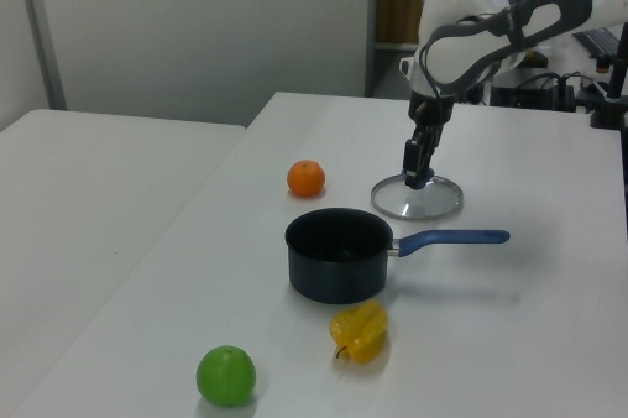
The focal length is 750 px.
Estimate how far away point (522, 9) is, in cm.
102.8
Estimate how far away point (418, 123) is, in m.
1.317
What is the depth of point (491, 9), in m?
1.162
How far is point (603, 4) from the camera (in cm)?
97.6
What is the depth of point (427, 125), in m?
1.312
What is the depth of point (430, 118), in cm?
130.2
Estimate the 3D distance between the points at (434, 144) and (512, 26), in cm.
35.5
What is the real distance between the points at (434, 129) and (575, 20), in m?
0.380
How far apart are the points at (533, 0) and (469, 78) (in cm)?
13.8
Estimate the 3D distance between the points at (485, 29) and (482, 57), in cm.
3.9
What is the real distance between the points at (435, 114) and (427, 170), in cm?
15.3
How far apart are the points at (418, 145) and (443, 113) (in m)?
0.067
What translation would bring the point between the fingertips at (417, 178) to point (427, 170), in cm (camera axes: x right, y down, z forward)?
2.2, -1.8, 1.2
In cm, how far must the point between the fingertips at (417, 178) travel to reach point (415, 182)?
3.6
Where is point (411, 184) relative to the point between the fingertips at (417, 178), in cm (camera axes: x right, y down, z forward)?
-1.9, 1.6, -3.0
